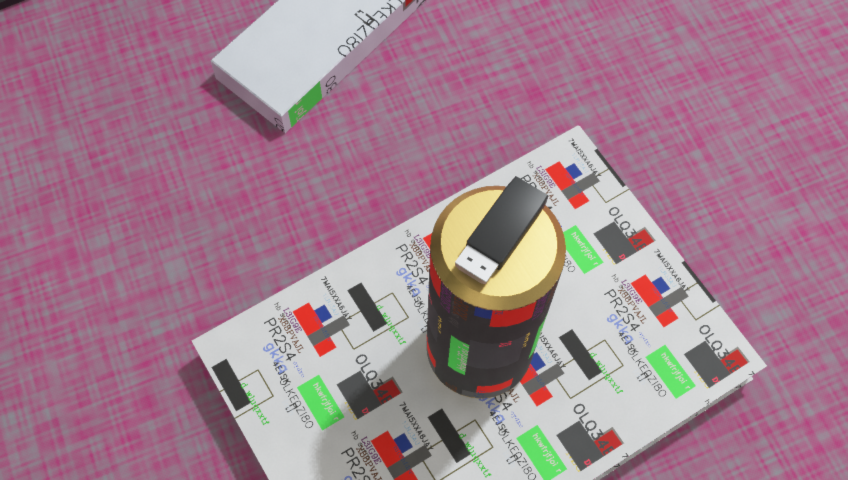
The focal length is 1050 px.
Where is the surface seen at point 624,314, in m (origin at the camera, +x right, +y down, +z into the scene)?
(0.103, 0.038, 0.537)

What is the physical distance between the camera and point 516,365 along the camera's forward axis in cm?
47.7

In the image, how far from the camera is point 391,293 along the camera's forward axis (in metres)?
0.540

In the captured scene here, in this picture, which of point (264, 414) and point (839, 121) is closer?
point (264, 414)

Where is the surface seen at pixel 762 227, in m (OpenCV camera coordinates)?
(0.188, -0.007, 0.584)

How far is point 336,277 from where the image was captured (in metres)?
0.544

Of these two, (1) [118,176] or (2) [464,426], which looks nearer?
(2) [464,426]

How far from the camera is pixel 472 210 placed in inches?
16.19

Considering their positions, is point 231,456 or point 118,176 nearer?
point 231,456

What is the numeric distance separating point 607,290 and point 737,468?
11.0 cm

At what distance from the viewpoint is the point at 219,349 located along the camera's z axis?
1.729ft

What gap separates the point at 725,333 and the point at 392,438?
6.97 inches

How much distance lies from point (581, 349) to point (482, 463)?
0.253 ft

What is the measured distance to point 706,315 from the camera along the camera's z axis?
537 millimetres

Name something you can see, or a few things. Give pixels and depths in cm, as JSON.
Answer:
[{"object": "can", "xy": [492, 313], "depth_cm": 40.3}]

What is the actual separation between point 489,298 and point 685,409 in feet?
0.558

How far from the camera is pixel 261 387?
519 millimetres

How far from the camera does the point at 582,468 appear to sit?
0.505 m
